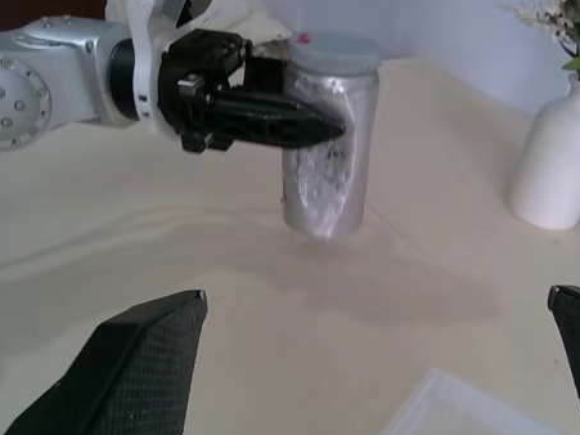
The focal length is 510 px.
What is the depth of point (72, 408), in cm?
6.1
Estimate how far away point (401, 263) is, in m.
0.43
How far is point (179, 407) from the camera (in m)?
0.09
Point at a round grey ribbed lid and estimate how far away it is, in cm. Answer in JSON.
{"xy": [318, 52], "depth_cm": 27.8}
